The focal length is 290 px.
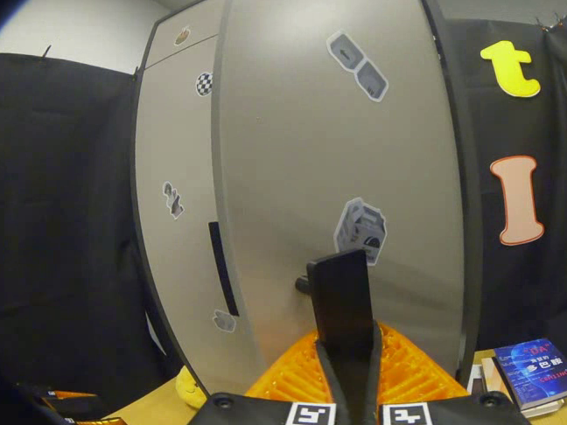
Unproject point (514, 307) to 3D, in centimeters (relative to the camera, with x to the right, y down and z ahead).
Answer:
(74.5, 38.2, 64.6)

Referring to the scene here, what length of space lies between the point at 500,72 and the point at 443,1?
1.597 feet

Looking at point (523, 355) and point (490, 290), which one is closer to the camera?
point (523, 355)

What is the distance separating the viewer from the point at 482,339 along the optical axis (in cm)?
68.6

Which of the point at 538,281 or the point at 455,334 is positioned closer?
the point at 455,334

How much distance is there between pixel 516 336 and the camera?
0.636 meters

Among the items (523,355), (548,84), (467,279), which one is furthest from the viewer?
(548,84)

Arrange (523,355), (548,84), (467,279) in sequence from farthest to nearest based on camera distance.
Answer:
(548,84)
(523,355)
(467,279)

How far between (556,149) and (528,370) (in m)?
0.800

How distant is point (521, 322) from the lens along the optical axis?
0.633 metres

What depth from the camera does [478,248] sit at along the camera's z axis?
0.244 meters

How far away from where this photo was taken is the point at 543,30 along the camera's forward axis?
506mm

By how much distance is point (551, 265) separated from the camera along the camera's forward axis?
0.588 m

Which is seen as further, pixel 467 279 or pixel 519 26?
pixel 519 26

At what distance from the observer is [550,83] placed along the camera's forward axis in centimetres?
54.5

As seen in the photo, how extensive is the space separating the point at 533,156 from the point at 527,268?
429 millimetres

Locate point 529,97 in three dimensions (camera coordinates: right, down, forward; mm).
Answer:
(802, -461, 594)

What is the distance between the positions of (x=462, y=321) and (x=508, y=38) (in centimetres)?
115.3

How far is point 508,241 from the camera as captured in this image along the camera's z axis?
0.653m

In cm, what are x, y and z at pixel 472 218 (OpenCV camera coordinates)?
(19.4, 0.8, 24.1)

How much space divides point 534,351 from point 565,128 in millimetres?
840

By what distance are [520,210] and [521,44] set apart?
76.3 centimetres

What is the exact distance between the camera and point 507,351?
0.468 meters
